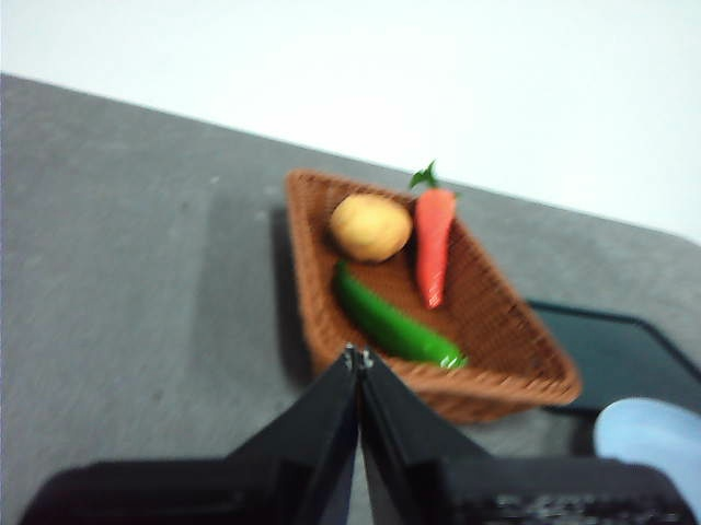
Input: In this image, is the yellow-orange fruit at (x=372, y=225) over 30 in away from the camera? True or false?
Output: False.
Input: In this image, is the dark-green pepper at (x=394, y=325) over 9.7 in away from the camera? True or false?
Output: True.
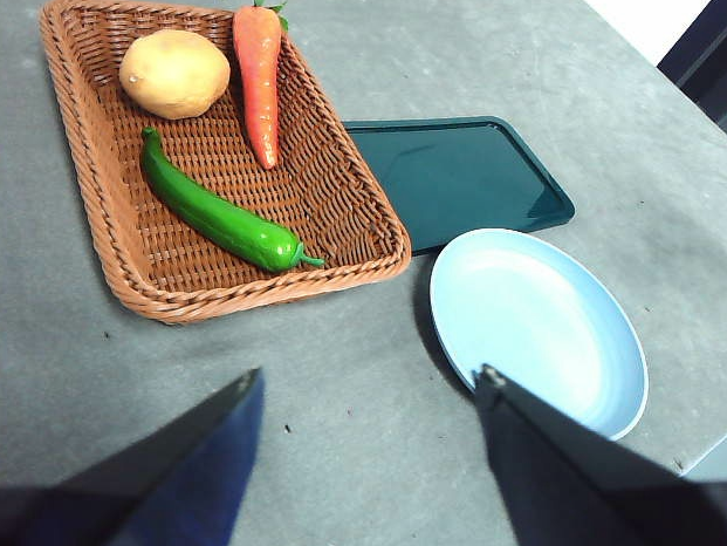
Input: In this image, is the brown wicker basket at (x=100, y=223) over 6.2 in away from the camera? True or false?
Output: True.
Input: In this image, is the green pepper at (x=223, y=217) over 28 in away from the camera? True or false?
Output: False.
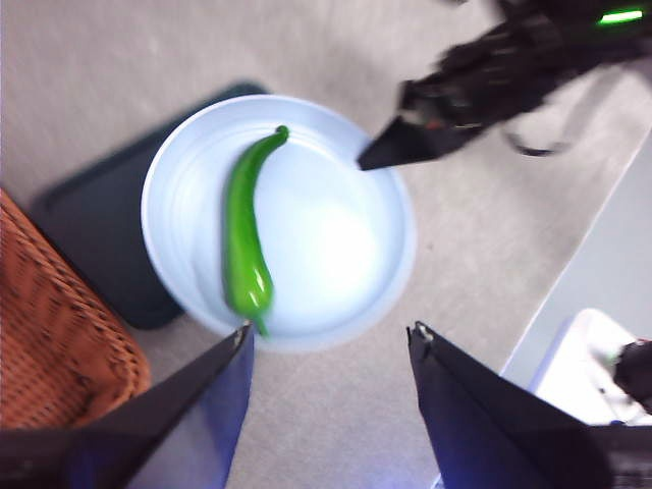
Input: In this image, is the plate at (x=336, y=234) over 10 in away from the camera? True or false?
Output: True.
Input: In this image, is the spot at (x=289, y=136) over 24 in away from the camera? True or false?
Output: False.
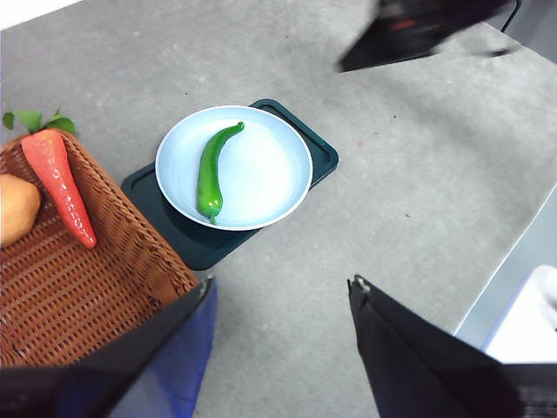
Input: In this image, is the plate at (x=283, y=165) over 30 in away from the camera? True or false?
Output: False.
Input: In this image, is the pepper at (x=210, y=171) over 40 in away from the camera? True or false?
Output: False.
